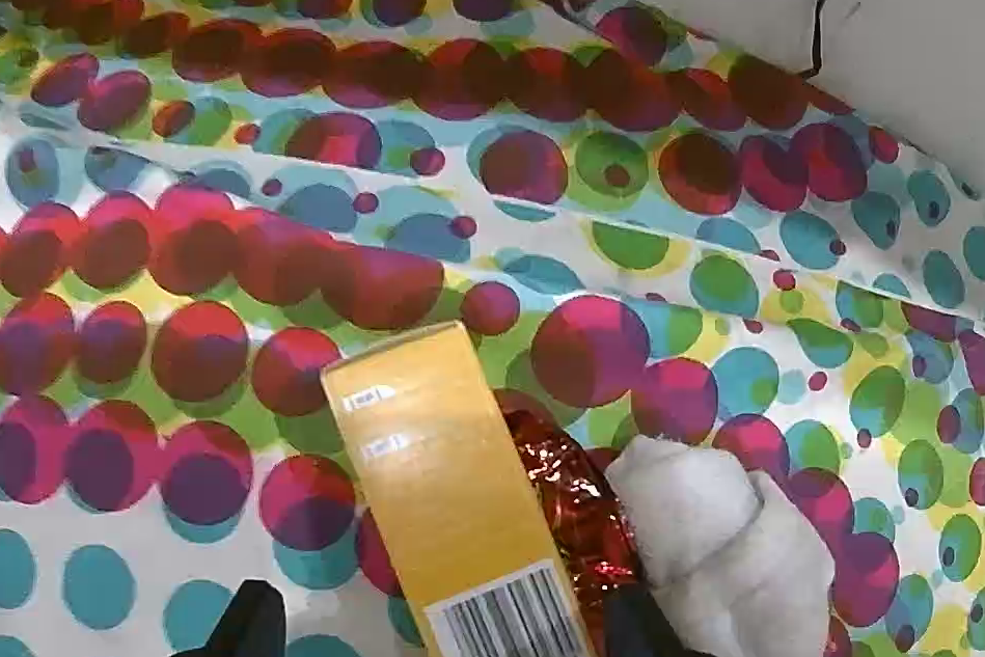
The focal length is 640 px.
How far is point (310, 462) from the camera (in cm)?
16.8
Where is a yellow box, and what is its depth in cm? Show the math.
Location: (444, 483)
Edge pixels: (397, 575), (543, 517)
Size in the image = sqrt((543 - 397)^2 + (575 - 517)^2) = 157 px
Actual size ≈ 2.9 cm
Distance from the camera = focal length * actual size / size in the image = 640 * 2.9 / 157 = 11.8 cm
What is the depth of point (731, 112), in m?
0.191
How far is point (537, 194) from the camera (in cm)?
18.4
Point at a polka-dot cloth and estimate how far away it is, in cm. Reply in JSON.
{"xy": [64, 229], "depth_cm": 17.6}
